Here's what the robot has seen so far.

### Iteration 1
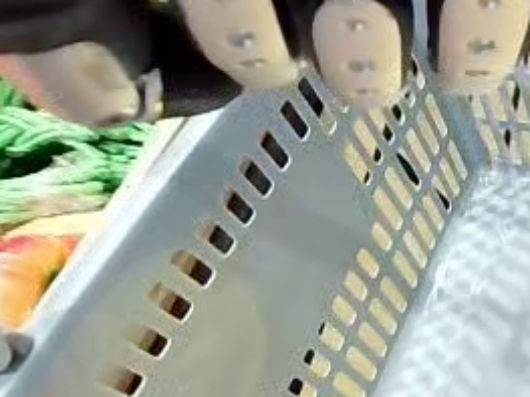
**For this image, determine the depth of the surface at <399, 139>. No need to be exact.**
310 mm


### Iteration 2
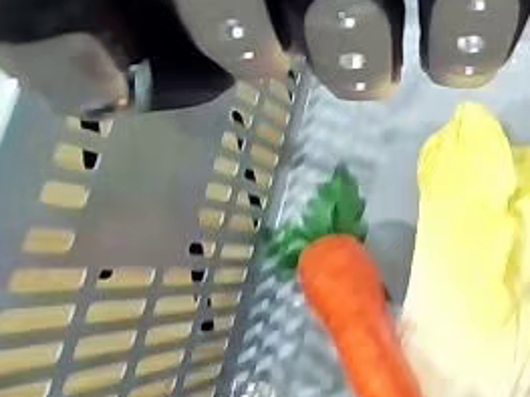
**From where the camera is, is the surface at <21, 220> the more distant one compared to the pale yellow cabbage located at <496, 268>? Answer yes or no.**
No

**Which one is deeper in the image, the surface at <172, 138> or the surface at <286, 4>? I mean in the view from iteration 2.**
The surface at <172, 138>


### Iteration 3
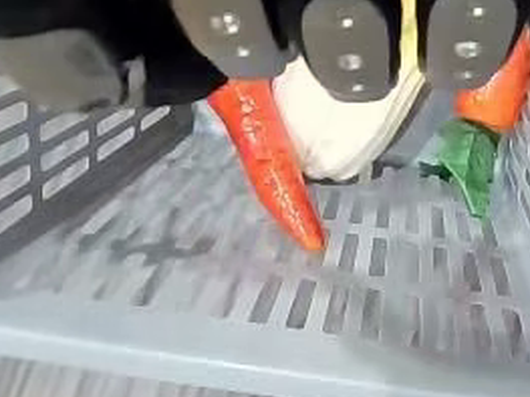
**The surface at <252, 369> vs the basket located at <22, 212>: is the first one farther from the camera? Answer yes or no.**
No

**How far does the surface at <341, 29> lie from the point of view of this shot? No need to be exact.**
83 mm

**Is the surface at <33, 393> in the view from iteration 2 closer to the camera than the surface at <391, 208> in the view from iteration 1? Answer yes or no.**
Yes

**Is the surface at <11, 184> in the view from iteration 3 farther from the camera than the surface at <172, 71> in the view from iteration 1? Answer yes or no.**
Yes

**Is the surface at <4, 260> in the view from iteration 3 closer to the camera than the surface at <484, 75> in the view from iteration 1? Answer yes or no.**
No

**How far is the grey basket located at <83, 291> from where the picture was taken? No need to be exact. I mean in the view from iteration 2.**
264 mm

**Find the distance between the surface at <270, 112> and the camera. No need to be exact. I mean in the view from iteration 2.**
362 mm

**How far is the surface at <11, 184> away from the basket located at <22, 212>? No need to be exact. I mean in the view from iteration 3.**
16 mm

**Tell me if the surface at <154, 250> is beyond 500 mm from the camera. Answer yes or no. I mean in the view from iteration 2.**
No

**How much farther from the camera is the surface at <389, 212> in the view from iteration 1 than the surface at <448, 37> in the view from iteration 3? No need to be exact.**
231 mm

